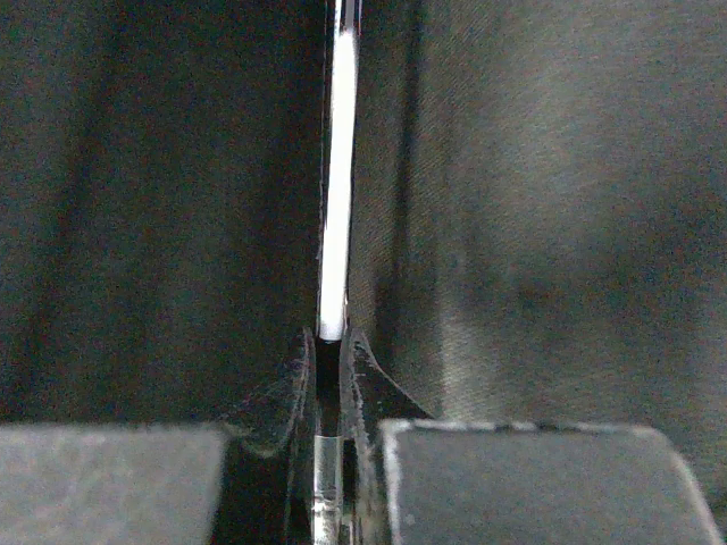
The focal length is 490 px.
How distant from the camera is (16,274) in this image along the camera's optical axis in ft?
0.536

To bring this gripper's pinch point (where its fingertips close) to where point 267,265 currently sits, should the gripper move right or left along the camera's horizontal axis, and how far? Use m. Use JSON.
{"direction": "left", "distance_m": 0.030}

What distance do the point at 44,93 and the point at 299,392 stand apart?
14.5 centimetres

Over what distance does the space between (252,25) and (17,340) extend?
145 mm

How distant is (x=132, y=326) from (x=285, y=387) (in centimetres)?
11.4

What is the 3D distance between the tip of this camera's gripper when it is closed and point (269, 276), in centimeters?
6.3

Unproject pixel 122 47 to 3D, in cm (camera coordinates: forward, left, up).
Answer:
(16.7, 8.5, 7.9)

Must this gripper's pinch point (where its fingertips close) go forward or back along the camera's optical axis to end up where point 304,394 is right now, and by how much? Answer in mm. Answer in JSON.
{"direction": "back", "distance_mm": 58}

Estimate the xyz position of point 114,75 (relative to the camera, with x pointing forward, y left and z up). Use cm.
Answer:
(16.8, 8.8, 7.0)

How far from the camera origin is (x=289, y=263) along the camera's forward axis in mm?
205

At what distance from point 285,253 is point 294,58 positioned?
0.257 ft

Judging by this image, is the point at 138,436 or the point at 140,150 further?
the point at 140,150

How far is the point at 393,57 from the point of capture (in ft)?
0.601

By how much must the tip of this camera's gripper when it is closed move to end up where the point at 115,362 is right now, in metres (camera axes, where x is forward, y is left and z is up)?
(0.032, 0.084, -0.014)

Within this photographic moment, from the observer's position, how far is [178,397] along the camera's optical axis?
0.190 meters

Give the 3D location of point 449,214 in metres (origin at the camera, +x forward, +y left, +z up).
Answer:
(0.188, -0.032, 0.022)

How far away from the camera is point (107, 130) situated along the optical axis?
0.170 metres

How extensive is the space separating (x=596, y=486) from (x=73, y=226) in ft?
0.604

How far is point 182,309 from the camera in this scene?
188 millimetres

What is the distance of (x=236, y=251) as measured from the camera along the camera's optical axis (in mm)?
196

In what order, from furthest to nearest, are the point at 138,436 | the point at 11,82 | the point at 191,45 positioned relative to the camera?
1. the point at 191,45
2. the point at 11,82
3. the point at 138,436

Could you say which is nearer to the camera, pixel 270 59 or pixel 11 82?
pixel 11 82

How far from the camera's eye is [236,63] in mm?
186

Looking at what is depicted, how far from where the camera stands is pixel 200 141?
7.28 inches

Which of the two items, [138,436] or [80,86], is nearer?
[138,436]

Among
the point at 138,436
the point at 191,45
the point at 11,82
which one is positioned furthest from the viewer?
the point at 191,45

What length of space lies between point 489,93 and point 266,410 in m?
0.139
